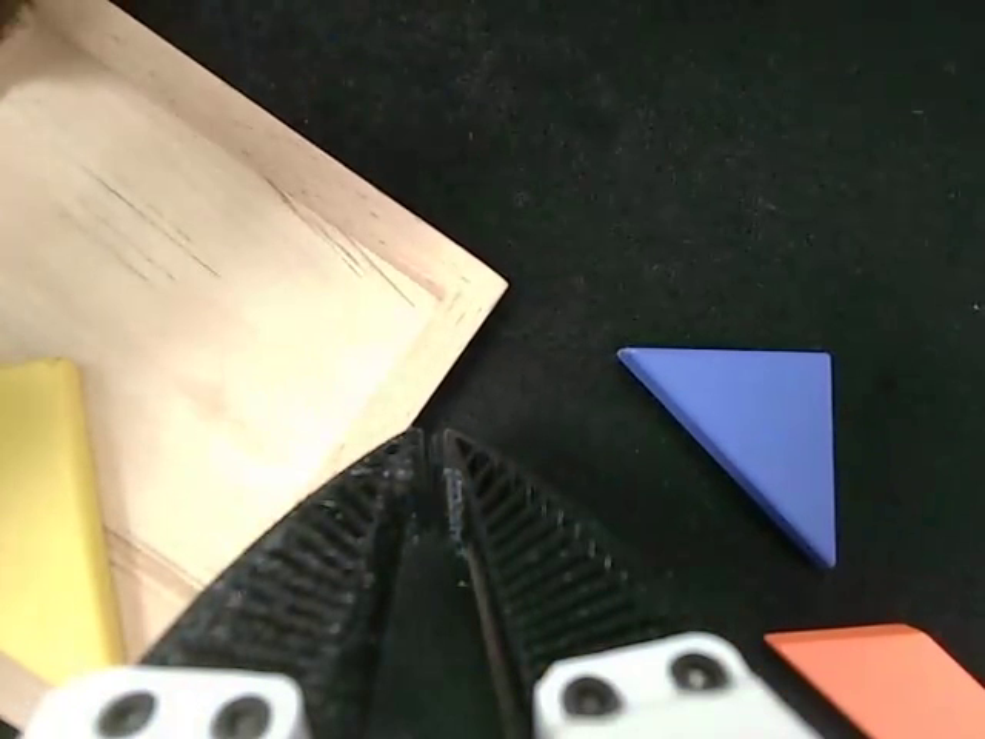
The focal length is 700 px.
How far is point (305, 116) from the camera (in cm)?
15.5
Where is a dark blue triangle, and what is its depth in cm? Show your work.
Position in the image: (753, 424)
Opposite edges: (720, 464), (831, 357)
Size in pixels = sqrt((831 - 720)^2 + (464 - 357)^2) = 154 px
True size ≈ 3.5 cm
Depth = focal length * true size / size in pixels = 700 * 3.5 / 154 = 15.9 cm
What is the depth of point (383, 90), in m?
0.16
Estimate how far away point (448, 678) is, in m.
0.15
